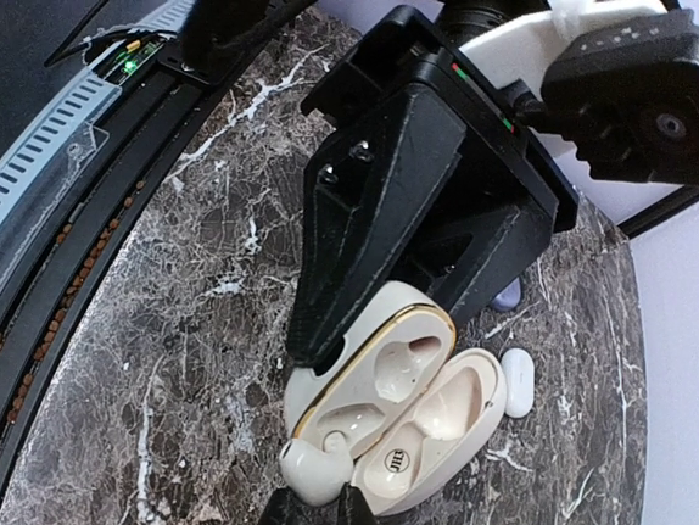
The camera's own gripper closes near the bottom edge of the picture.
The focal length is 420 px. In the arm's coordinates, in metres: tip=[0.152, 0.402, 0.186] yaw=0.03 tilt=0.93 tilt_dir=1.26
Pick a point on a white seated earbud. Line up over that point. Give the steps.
White seated earbud: at (317, 474)
Spot straight below the gripper: (316, 505)
Error right in the image ≈ -0.003 m
Error up in the image ≈ 0.008 m
Image right, in the arm's axes = (cos(yaw), sin(yaw)) = (cos(0.03), sin(0.03)) = (1.000, 0.030)
Image up, in the arm's axes = (-sin(yaw), cos(yaw)) = (-0.030, 1.000)
Move = error right × image right + error up × image up = -0.003 × (1.000, 0.030) + 0.008 × (-0.030, 1.000) = (-0.003, 0.008) m
Target = tip + move = (0.152, 0.402) + (-0.003, 0.008) = (0.149, 0.410) m
Distance to move = √((-0.003)² + 0.008²) = 0.009 m
Lined up before moving (within 0.02 m)? 0.009 < 0.02, so yes
